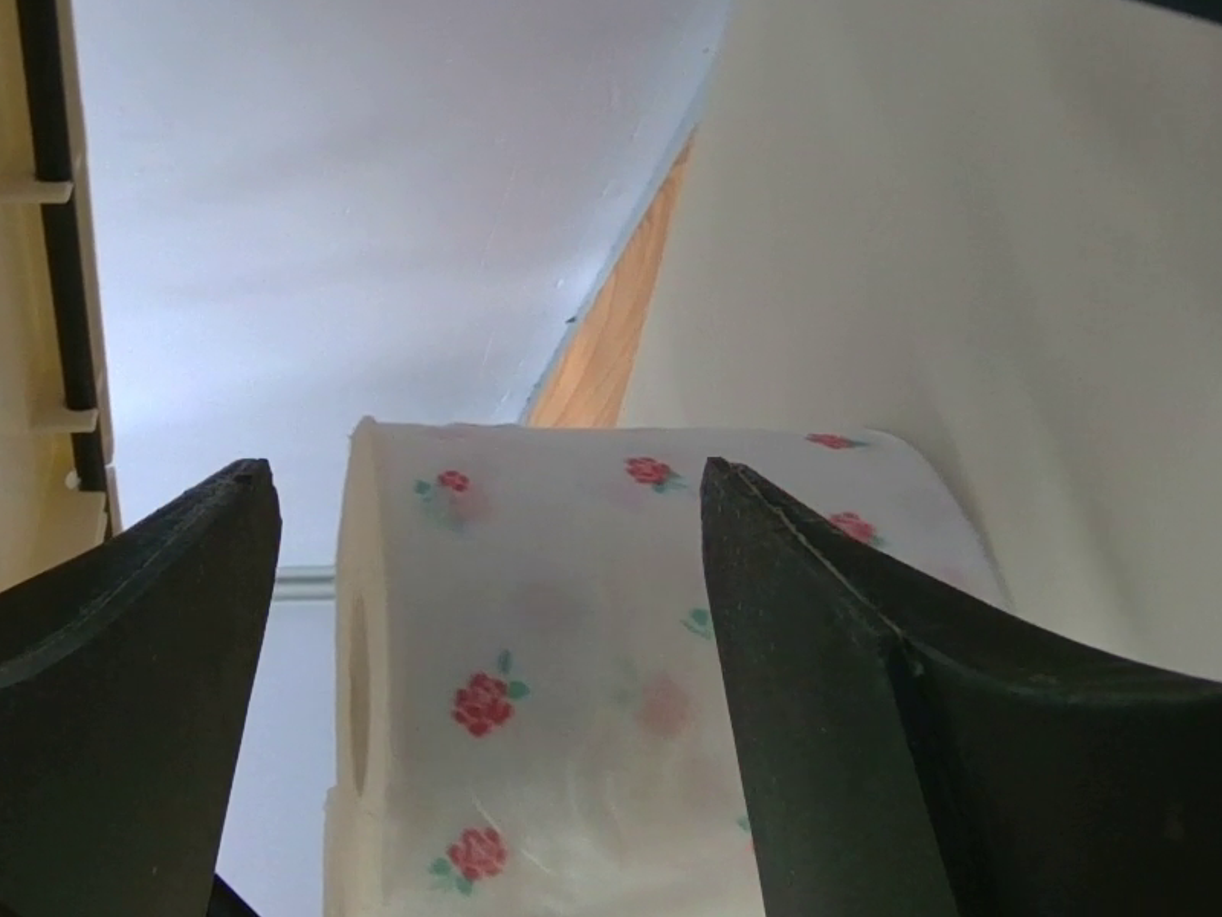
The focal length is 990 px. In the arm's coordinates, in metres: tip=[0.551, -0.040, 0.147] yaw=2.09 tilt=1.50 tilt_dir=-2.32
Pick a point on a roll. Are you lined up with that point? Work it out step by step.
Roll: pixel (538, 801)
Spot straight below the gripper: (484, 481)
Error right in the picture ≈ -0.026 m (as if seen from straight overhead; perspective puts the point's pixel right of the landing spot)
Error up in the picture ≈ -0.046 m
Picture right, in the arm's axes = (cos(yaw), sin(yaw)) = (cos(2.09), sin(2.09)) = (-0.496, 0.868)
Picture up, in the arm's axes = (-sin(yaw), cos(yaw)) = (-0.868, -0.496)
Move = error right * picture right + error up * picture up = -0.026 * (-0.496, 0.868) + (-0.046) * (-0.868, -0.496) = (0.053, 0.000) m
Goal = tip + move = (0.551, -0.040) + (0.053, 0.000) = (0.604, -0.040) m
Length of the move = sqrt(0.053^2 + 0.000^2) = 0.053 m
Lined up (within 0.02 m)? 0.053 >= 0.02, so no
